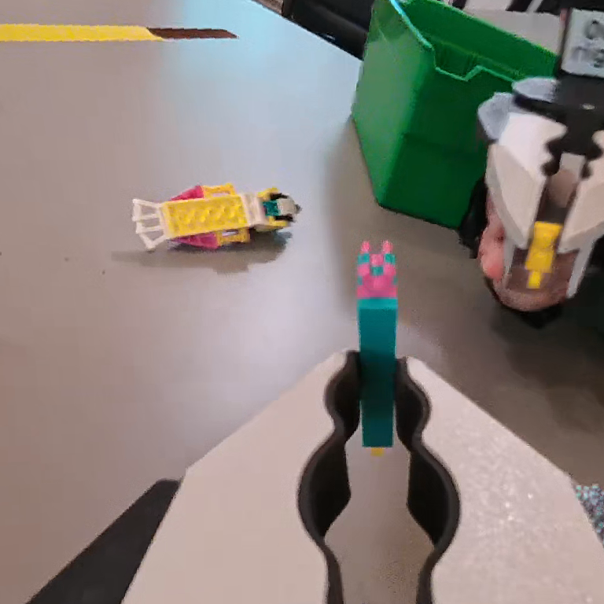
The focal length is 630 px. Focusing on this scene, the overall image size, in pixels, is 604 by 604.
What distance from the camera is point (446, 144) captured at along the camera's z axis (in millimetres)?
424

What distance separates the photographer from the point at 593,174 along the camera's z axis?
236mm

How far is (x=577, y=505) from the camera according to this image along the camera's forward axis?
0.08 meters

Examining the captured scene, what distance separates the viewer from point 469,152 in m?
0.43

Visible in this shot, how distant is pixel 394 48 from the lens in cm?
47.1

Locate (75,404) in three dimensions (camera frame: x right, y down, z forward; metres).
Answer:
(-0.076, 0.038, 0.225)

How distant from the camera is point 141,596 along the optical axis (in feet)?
0.24

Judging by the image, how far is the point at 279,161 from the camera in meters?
0.46

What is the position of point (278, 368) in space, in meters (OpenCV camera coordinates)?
(-0.008, 0.031, 0.275)

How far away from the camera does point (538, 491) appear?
0.284ft

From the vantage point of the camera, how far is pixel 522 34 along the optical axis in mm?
1943
